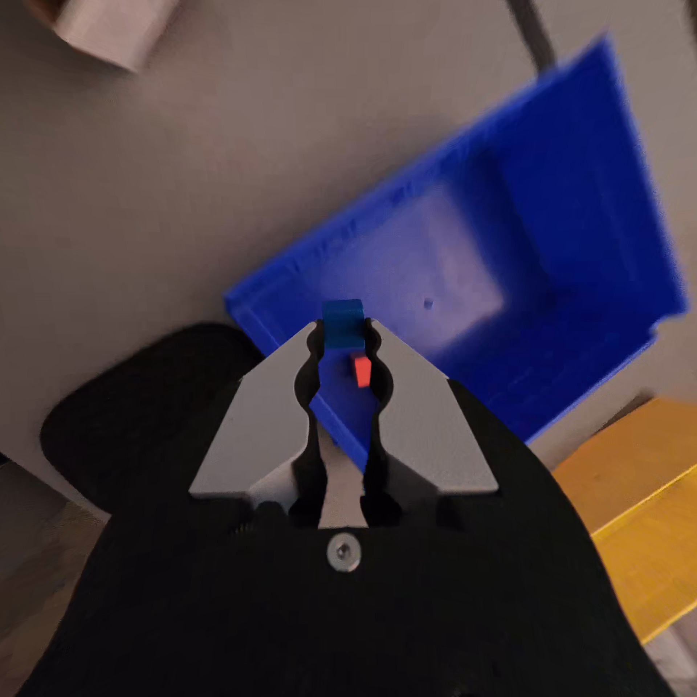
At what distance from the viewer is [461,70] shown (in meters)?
0.262

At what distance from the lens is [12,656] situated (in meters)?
1.015

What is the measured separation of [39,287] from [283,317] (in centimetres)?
18.4

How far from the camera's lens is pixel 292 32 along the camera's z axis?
0.229m

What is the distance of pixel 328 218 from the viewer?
0.855 feet

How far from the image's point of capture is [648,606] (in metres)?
0.382

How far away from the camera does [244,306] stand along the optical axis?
213mm

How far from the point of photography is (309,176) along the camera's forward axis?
0.824 ft

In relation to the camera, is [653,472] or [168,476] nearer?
[168,476]

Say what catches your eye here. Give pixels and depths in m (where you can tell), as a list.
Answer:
- blue bin (490, 271): 0.302 m
- yellow bin (637, 501): 0.313 m
- blue cube (342, 323): 0.140 m
- red cube (363, 371)

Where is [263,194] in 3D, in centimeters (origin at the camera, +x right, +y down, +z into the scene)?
(-7.2, -12.9, 24.6)

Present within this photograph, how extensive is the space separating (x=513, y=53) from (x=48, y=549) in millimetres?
1667

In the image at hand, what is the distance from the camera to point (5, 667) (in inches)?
40.01

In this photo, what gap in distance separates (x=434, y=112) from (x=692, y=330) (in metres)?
0.434

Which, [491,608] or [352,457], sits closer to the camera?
[491,608]

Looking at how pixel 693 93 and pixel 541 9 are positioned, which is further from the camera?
pixel 693 93

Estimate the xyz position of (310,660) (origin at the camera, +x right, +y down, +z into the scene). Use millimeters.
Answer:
(-5, 42, 39)

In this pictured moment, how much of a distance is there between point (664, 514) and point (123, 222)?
779 mm
